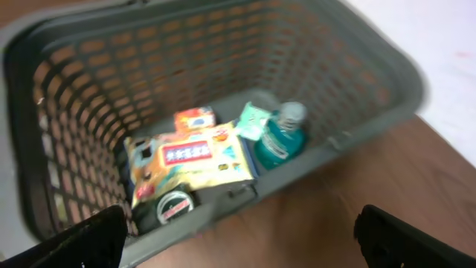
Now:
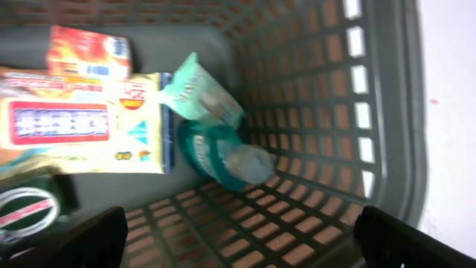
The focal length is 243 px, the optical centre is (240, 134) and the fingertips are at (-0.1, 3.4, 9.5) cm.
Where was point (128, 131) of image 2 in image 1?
[222, 152]
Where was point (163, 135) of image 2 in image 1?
[244, 152]
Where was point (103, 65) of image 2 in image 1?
[200, 118]
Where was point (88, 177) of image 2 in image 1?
[205, 190]
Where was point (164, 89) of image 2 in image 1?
[237, 126]
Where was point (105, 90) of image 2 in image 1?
[204, 133]
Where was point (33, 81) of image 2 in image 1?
[170, 136]
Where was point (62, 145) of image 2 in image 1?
[189, 162]
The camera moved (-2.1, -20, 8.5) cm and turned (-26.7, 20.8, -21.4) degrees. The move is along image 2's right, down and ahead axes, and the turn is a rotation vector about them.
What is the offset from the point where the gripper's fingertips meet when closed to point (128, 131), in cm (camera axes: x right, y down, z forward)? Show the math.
In image 1: (222, 152)
Lens distortion: small
Corrected for the turn = (222, 152) rotated by (26.7, -20.8, 21.4) degrees = (138, 1)
Disparity in y = 1 - 131 = -130 px
Pixels from centre = 1 - 134 = -133 px
Depth = (focal length × move down - pixels from centre × move ahead) / disparity = (243 × (-20) - (-133) × 8.5) / (-130) = (-4860 - (-1130.5)) / (-130) = -3729.5 / (-130) = 28.7 cm
Right of the camera = (x - centre x) × depth / focal length = (128 - 240) × 28.7 / 243 = -13.2 cm
Down from the camera = (y - centre y) × depth / focal length = (131 - 134) × 28.7 / 243 = -0.4 cm
Offset = (right, down, depth) - fingertips = (-13.2, -0.4, 28.7) - (-0.1, 3.4, 9.5) = (-13.1, -3.8, 19.2) cm
Would closing now pinch that exact spot? no
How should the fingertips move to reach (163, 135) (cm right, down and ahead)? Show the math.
In image 1: (244, 152)
Lens distortion: small
Corrected for the turn = (244, 152) rotated by (26.7, -20.8, 21.4) degrees = (165, 14)
Disparity in y = 14 - 135 = -121 px
Pixels from centre = 14 - 134 = -120 px
Depth = (focal length × move down - pixels from centre × move ahead) / disparity = (243 × (-20) - (-120) × 8.5) / (-121) = (-4860 - (-1020)) / (-121) = -3840 / (-121) = 31.7 cm
Right of the camera = (x - centre x) × depth / focal length = (163 - 240) × 31.7 / 243 = -10.0 cm
Down from the camera = (y - centre y) × depth / focal length = (135 - 134) × 31.7 / 243 = 0.1 cm
Offset = (right, down, depth) - fingertips = (-10.0, 0.1, 31.7) - (-0.1, 3.4, 9.5) = (-9.9, -3.3, 22.2) cm
Would closing now pinch that exact spot? no
